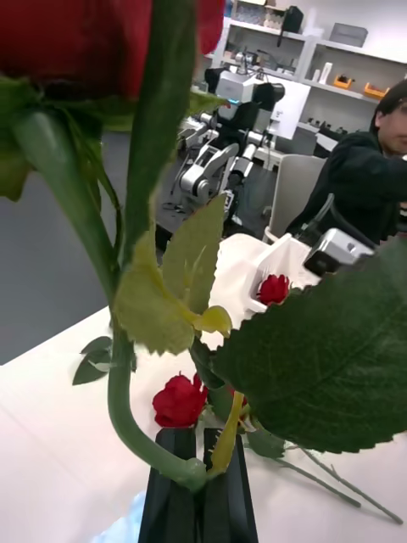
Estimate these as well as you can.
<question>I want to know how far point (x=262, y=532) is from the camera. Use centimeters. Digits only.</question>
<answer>39.2</answer>
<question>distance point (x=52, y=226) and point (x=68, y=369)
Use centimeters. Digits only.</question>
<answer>214.2</answer>
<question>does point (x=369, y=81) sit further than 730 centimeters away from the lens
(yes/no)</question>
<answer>No</answer>
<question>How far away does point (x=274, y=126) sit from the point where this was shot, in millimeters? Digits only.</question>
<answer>2616</answer>
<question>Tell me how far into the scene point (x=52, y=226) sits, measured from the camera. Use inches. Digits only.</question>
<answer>95.0</answer>
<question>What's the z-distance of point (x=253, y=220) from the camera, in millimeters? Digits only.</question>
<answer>2905</answer>
